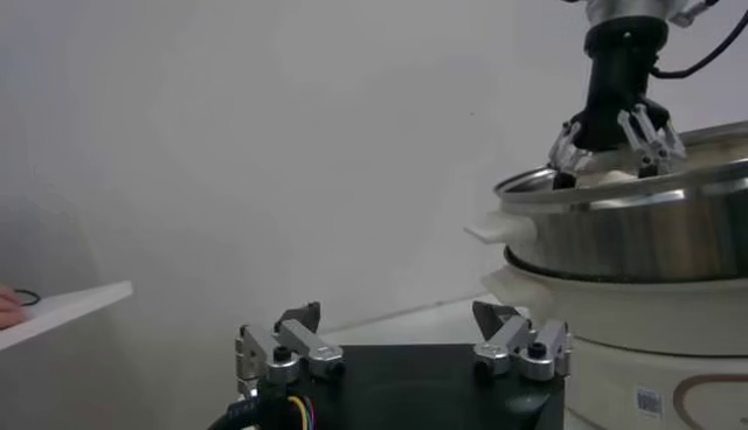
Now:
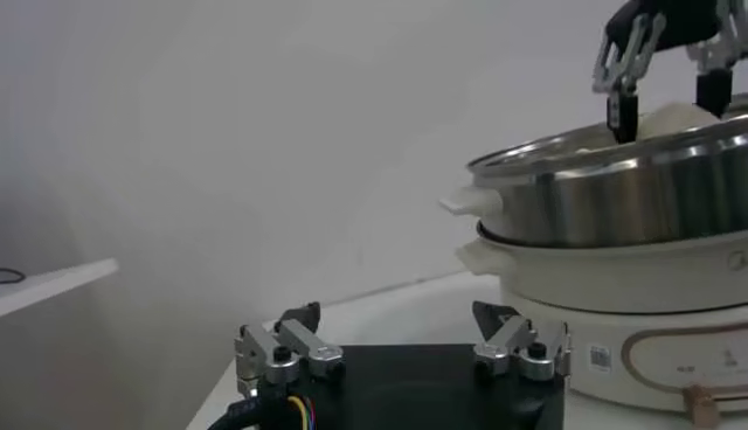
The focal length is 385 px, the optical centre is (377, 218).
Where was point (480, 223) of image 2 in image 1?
[509, 250]
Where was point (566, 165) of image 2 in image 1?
[604, 194]
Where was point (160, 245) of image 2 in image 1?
[175, 267]
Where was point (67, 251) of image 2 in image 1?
[83, 272]
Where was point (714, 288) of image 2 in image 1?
out of view
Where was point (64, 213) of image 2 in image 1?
[82, 233]
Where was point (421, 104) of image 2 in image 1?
[439, 125]
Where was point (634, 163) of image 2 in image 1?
[681, 193]
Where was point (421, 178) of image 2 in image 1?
[439, 199]
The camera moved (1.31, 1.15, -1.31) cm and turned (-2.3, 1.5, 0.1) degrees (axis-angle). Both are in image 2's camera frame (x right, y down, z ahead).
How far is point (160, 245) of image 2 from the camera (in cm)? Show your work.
Match in image 1: (175, 267)
Lens distortion: small
Without the rotation = (175, 267) rotated by (2.3, -1.5, -0.1) degrees = (163, 252)
Shift in y = 252 − 245 = 7 px, too small to triangulate
Depth by eye ≈ 70.7 cm
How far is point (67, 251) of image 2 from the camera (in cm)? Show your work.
Match in image 1: (83, 272)
Lens distortion: small
Without the rotation = (83, 272) rotated by (2.3, -1.5, -0.1) degrees = (68, 258)
Shift in y = 258 − 251 = 7 px, too small to triangulate
Depth by eye ≈ 69.9 cm
